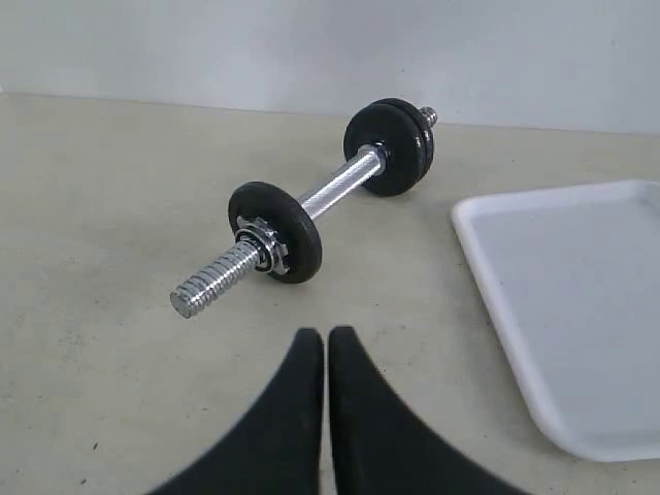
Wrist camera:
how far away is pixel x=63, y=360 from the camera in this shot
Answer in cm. It's about 39 centimetres away.
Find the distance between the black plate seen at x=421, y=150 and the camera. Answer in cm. 47 centimetres or so.
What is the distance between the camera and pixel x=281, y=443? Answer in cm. 7 centimetres, roughly.
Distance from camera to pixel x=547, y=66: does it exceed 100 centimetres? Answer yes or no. No
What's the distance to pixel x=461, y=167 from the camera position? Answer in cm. Around 57 centimetres.
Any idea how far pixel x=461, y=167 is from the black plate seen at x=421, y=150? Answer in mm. Around 117 millimetres.
